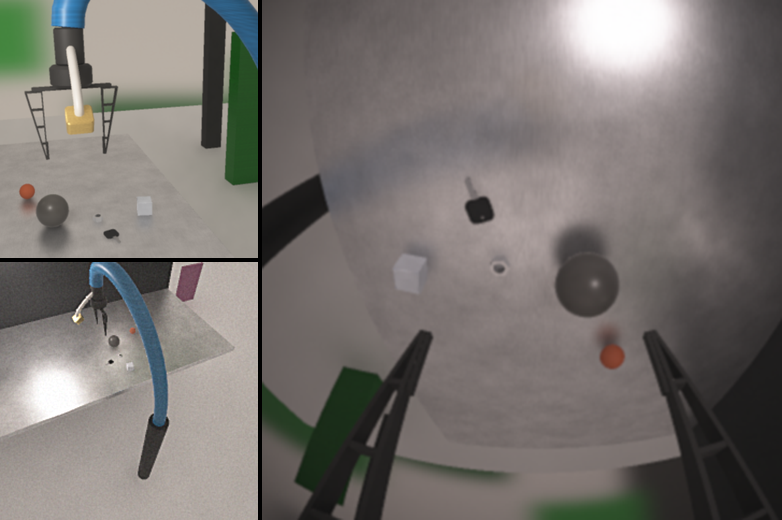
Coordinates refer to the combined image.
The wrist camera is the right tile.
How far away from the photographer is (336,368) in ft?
6.534

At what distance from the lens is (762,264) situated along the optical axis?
0.288 m

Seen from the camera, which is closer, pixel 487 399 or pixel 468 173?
pixel 468 173

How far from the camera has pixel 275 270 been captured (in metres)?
1.394

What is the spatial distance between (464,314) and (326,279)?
4.969ft

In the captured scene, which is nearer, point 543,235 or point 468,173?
point 468,173

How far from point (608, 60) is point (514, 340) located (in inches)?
13.84

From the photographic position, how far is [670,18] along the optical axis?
0.152 m

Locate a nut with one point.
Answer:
(499, 270)

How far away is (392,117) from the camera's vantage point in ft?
0.727

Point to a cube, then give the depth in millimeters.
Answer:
(410,273), 283 millimeters

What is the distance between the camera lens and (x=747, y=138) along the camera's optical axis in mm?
203

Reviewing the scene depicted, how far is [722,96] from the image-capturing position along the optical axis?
18.5 cm

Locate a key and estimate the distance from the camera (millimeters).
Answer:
(478, 206), 267 millimeters

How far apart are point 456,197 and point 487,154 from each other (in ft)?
0.179

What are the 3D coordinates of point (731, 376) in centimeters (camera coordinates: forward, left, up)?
(45.2, -46.0, -26.6)

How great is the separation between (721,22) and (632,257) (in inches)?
10.86

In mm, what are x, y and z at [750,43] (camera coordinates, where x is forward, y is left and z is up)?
(145, -226, 216)

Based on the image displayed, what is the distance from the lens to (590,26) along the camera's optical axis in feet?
0.554

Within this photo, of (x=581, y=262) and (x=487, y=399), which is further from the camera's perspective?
(x=487, y=399)

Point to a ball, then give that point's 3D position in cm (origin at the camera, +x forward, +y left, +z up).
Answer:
(587, 284), at (24.3, -5.9, -2.2)
